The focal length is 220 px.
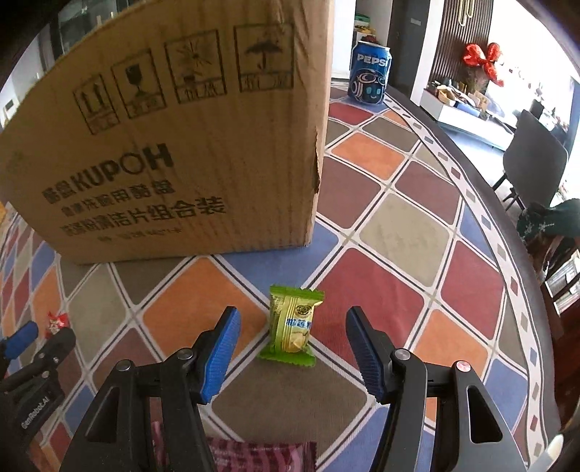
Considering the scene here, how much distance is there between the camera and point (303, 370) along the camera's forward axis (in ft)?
0.37

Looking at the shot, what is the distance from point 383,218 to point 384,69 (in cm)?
26.7

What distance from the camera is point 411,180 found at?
0.648ft

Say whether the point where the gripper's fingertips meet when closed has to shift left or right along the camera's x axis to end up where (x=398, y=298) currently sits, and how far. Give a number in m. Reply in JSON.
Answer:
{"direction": "right", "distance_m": 0.069}

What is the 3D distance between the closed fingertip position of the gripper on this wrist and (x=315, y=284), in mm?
24

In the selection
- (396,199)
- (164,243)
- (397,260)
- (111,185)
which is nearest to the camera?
(111,185)

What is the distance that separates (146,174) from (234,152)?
0.04 m

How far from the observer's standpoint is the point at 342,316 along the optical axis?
13.0 centimetres

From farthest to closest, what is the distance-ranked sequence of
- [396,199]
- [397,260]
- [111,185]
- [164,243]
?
[396,199]
[397,260]
[164,243]
[111,185]

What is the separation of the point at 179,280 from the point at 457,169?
1.067 ft

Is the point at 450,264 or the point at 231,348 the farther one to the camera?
the point at 450,264

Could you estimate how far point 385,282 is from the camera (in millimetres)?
142

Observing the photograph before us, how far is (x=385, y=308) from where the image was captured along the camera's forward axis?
132 millimetres

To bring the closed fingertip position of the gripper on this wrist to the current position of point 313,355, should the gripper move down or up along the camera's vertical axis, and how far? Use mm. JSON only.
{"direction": "down", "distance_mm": 20}

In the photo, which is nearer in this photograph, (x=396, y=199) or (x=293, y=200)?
(x=293, y=200)

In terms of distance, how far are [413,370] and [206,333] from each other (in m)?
0.09

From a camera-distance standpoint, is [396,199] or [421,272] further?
[396,199]

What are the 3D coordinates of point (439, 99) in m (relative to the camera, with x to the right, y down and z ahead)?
(1.354, -1.391, 1.372)

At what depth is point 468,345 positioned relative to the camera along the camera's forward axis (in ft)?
0.37

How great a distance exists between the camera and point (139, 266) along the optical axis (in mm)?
146

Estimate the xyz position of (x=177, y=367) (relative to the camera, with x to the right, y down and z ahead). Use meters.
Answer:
(-0.042, 0.042, 0.065)

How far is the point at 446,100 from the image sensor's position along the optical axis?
1.31m

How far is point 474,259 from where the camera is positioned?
0.491 ft

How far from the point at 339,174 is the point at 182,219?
0.478 ft

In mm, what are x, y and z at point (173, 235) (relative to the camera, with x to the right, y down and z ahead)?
(-73, -9, 122)

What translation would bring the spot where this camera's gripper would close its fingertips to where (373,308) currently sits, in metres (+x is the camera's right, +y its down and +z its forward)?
(0.050, 0.001, 0.003)

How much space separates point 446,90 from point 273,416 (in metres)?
2.43
